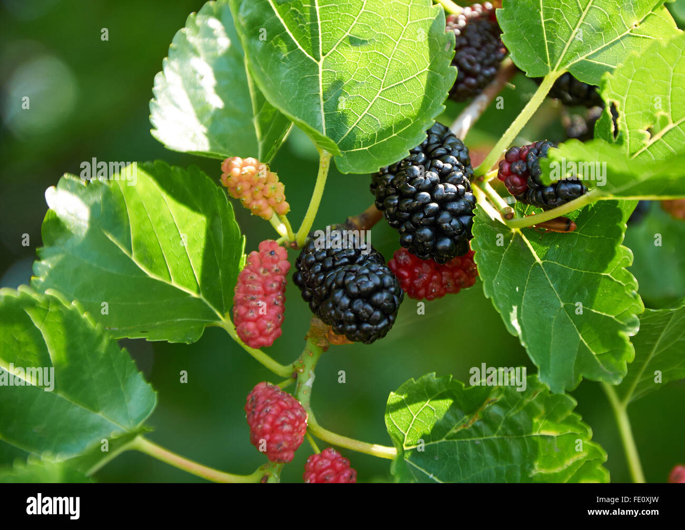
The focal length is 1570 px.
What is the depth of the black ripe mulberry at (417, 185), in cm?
30.0
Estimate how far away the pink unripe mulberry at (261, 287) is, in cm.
30.5
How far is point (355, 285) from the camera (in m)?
0.30
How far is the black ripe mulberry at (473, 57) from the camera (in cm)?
33.2
